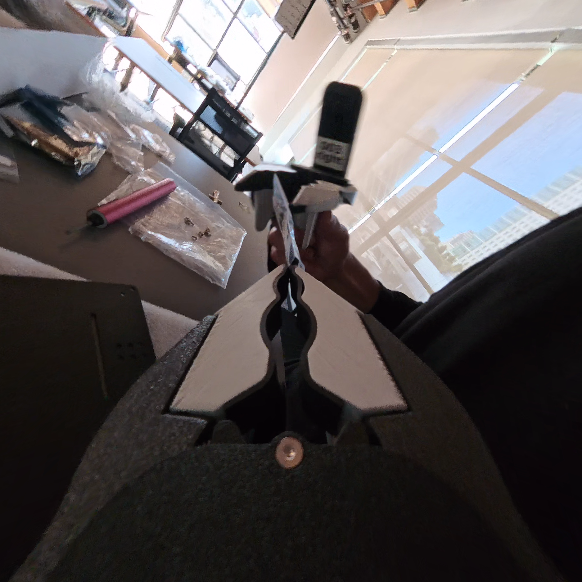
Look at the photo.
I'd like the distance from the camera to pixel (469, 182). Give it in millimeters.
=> 1984 millimeters
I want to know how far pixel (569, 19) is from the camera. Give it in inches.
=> 63.6 inches
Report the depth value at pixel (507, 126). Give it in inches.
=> 73.8 inches
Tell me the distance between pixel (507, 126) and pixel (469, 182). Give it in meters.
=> 0.452 meters
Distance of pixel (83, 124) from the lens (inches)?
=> 12.6 inches
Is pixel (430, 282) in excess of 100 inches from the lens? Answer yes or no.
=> No
